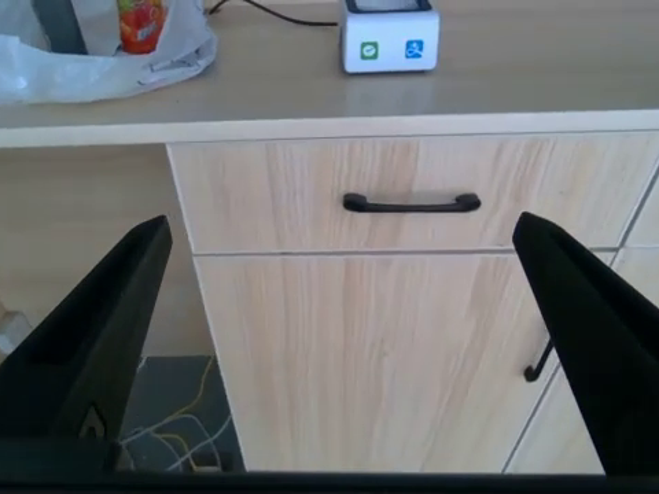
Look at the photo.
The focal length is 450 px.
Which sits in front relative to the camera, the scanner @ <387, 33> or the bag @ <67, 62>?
The bag is closer to the camera.
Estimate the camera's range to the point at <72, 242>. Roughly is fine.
Looks like 92 centimetres.
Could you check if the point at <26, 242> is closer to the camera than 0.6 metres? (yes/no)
No
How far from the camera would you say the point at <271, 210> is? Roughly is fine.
The point at <271, 210> sits about 40 centimetres away.
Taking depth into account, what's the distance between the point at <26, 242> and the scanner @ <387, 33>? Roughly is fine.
My estimate is 88 centimetres.
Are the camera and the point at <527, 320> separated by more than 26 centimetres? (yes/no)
Yes
